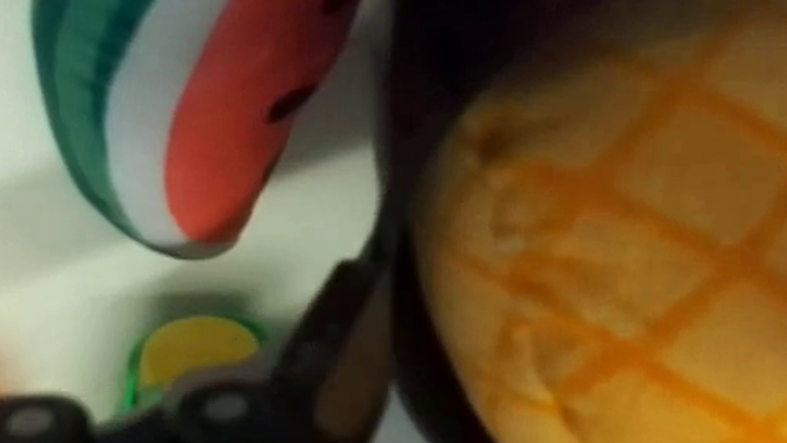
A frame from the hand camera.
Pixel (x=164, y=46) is 5.0 cm above the tabletop.
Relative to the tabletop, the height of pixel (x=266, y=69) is 4.6 cm.
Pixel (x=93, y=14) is 4.6 cm above the tabletop.
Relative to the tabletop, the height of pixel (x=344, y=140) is 0.0 cm.
